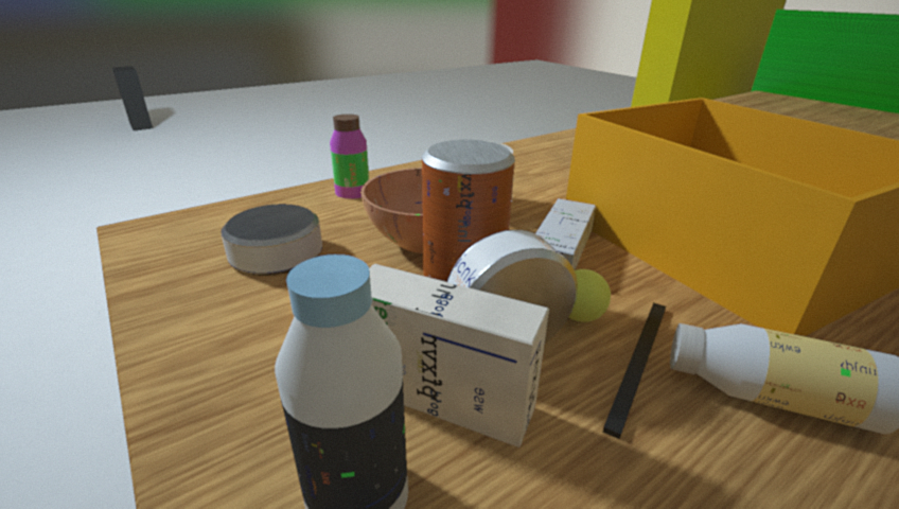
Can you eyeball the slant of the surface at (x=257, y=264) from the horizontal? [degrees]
90°.
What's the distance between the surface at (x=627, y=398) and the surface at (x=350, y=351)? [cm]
19.5 centimeters.
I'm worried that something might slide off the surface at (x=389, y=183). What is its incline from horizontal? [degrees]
79°.
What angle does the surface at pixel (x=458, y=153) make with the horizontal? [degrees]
0°.
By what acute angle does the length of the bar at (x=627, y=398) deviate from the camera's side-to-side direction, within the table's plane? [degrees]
59°.
